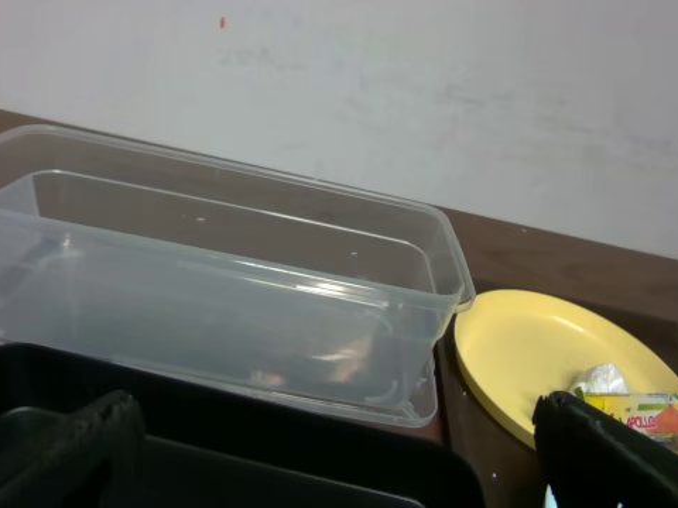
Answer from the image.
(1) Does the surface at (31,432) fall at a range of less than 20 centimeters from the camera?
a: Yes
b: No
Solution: b
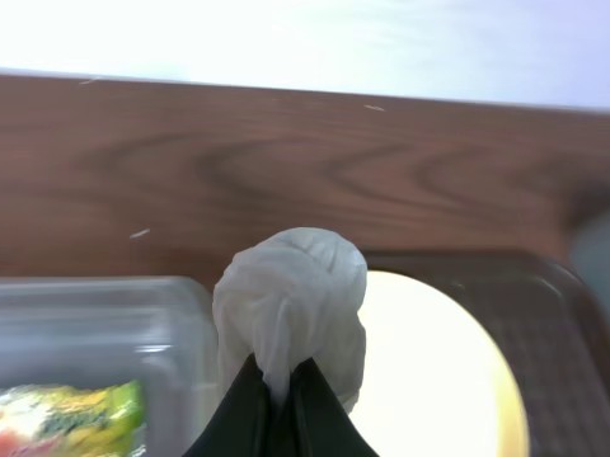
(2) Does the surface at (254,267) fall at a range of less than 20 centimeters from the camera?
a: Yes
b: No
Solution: a
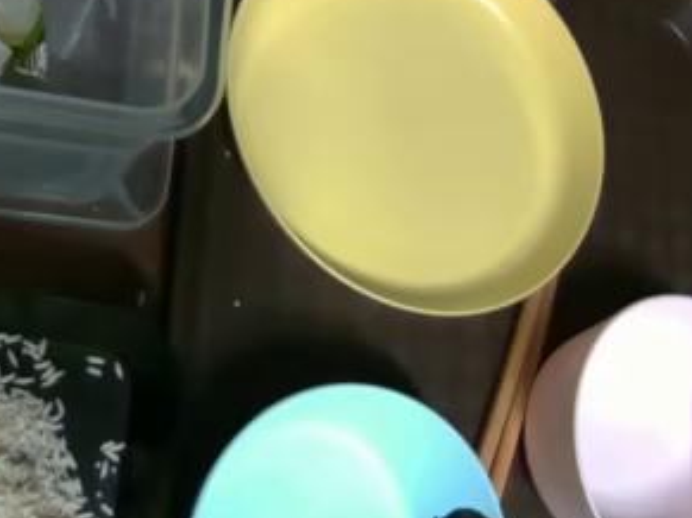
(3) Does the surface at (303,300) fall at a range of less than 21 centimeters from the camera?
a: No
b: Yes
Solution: a
